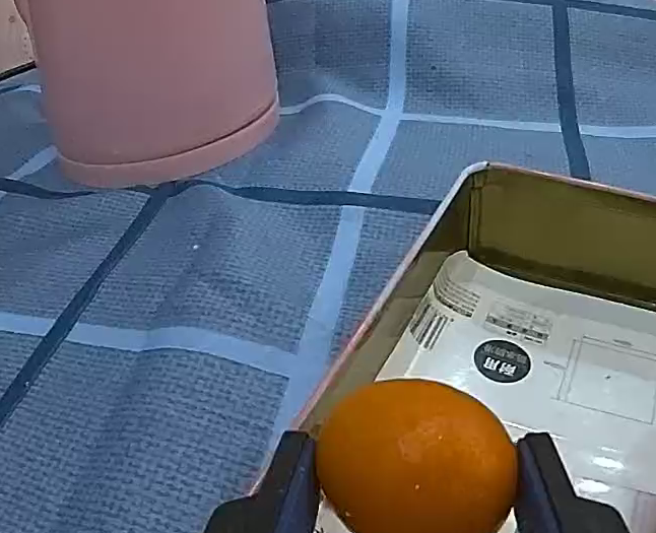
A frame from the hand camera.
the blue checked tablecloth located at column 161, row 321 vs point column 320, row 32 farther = point column 320, row 32
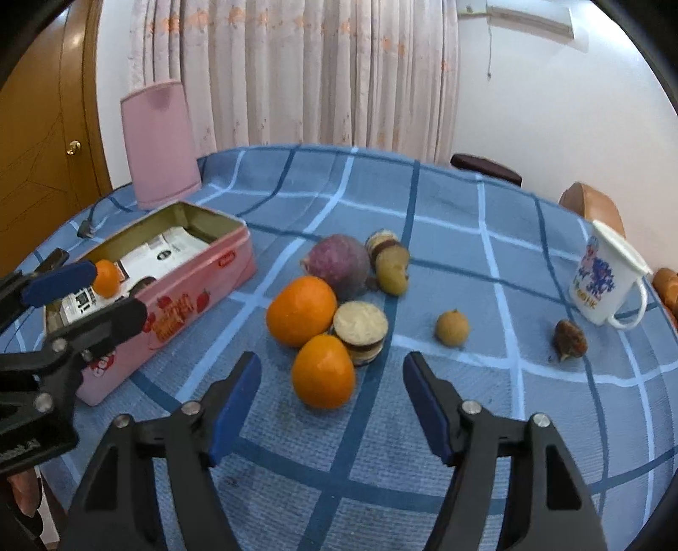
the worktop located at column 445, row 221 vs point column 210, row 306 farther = worktop located at column 445, row 221
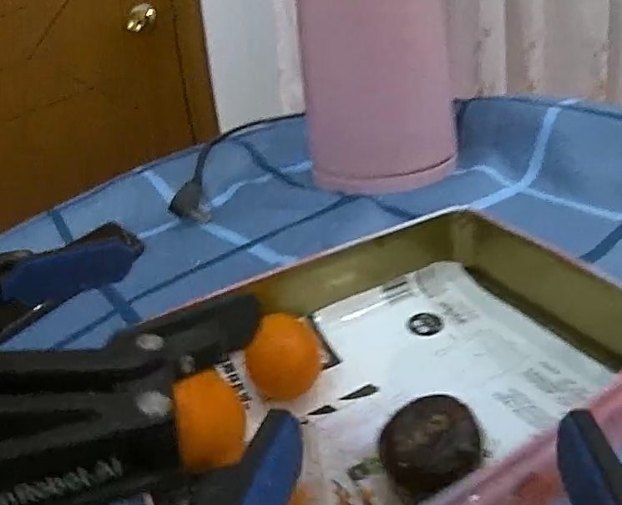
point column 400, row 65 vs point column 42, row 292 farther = point column 400, row 65
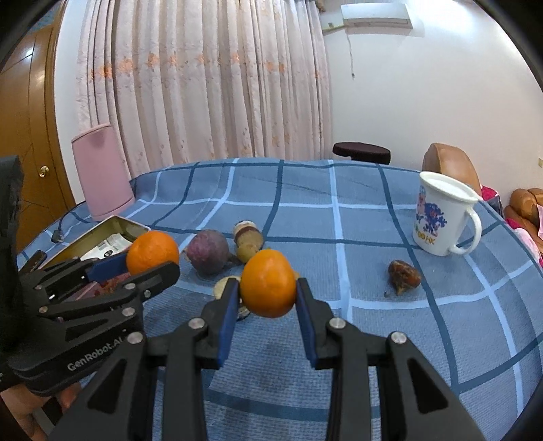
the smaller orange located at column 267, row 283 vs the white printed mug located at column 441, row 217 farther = white printed mug
